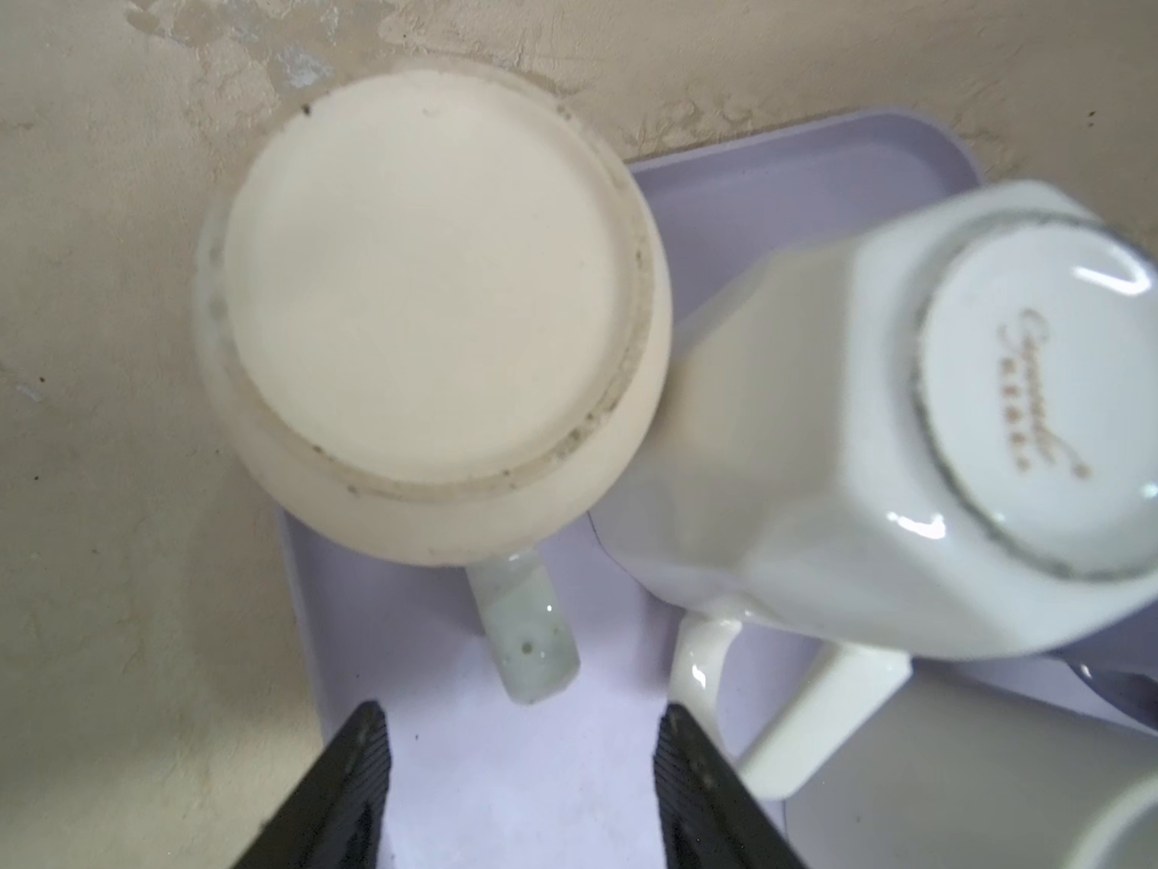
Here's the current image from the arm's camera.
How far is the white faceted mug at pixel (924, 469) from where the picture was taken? 6.4 cm
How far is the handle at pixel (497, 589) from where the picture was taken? 13.4 cm
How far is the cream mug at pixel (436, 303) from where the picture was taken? 7.9 cm
